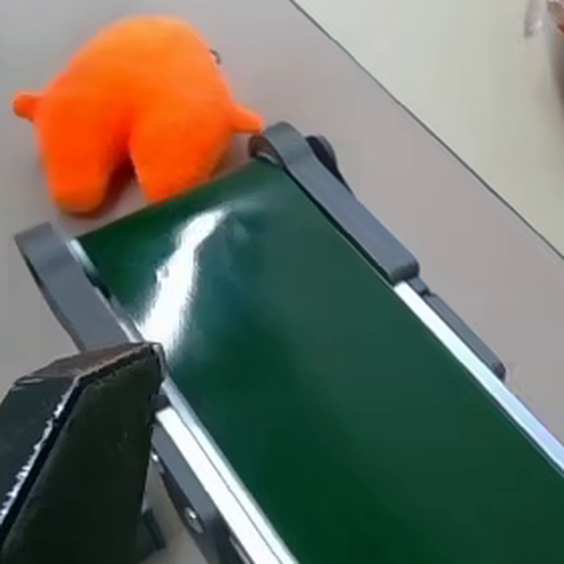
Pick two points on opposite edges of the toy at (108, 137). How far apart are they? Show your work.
Physical span ≈ 9.2 cm
Endpoints: (49, 179), (217, 60)
Span in the image = √((217 - 49)² + (179 - 60)²) = 206 px
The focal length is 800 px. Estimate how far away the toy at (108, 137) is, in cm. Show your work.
Distance from the camera = focal length · physical span / span in the image = 800 · 9.2 / 206 = 35.7 cm
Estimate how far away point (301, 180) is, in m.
0.292
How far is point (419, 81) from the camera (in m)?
0.421
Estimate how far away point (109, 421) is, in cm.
8.1
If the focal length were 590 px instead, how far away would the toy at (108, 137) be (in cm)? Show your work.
Distance from the camera = focal length · physical span / span in the image = 590 · 9.2 / 206 = 26.3 cm
